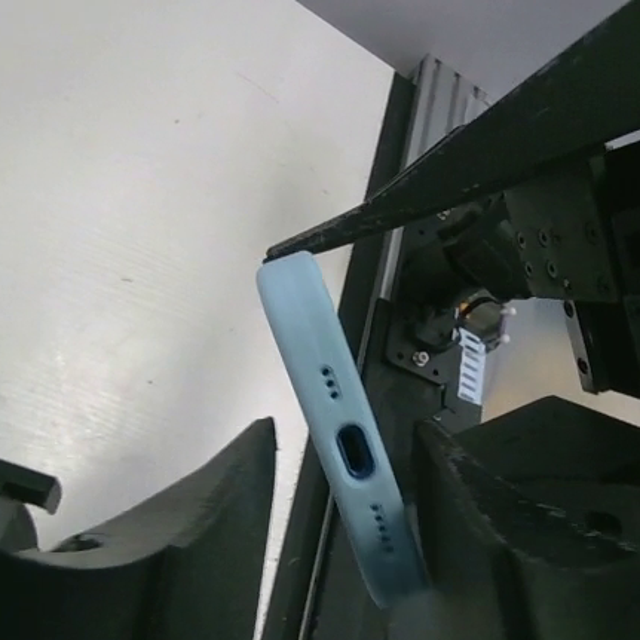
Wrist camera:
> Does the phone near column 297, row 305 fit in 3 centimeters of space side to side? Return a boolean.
true
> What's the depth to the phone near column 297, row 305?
about 10.9 centimeters
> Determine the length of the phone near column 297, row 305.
about 7.1 centimeters
